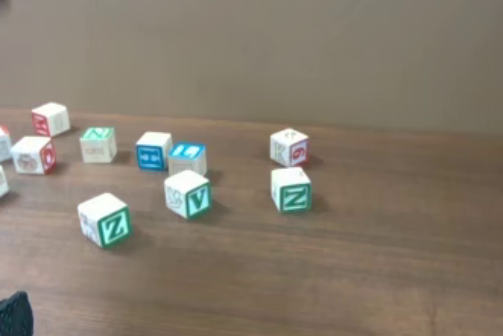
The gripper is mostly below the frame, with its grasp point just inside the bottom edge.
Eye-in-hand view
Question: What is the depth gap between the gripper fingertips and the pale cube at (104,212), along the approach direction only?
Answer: 11 in.

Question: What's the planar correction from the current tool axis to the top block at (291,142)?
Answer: Right by 1 in and down by 6 in.

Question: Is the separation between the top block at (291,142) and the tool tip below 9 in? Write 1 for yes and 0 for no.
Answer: 0

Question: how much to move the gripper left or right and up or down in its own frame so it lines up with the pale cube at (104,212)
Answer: Left by 5 in and down by 6 in.

